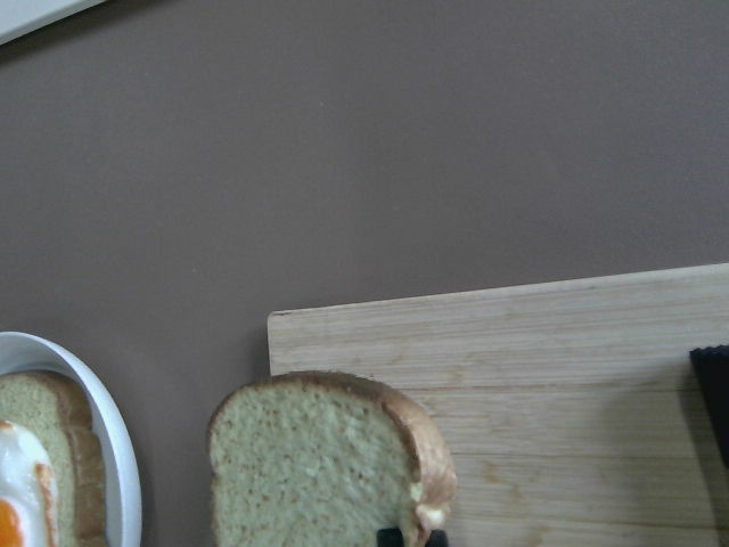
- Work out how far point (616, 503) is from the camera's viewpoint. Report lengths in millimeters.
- 199 mm.
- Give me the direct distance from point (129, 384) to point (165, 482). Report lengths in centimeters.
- 6.1 cm.
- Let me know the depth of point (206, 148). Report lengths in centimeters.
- 30.5 cm.
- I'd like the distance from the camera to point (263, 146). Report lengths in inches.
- 11.4 in.
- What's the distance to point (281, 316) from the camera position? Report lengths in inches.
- 10.5 in.
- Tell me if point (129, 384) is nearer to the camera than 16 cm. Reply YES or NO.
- NO.
